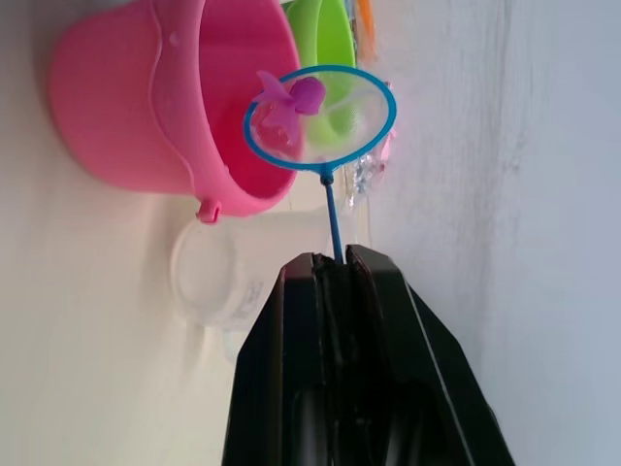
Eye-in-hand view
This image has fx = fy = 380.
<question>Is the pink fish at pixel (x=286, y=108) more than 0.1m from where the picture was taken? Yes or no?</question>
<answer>Yes</answer>
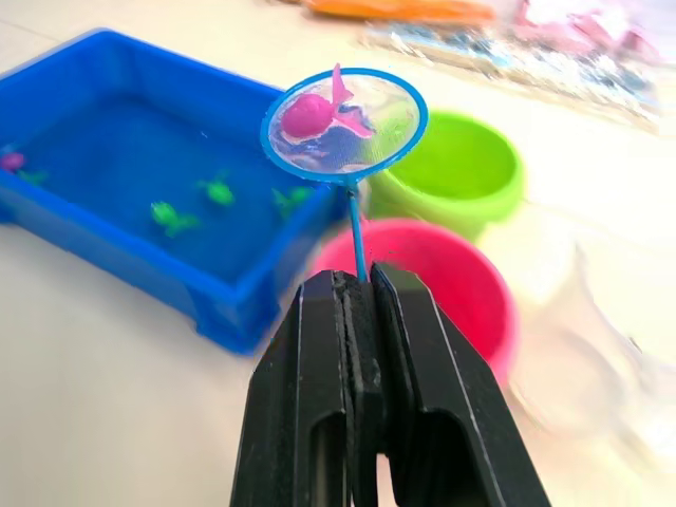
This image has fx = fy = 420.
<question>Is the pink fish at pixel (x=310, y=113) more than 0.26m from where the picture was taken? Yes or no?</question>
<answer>No</answer>
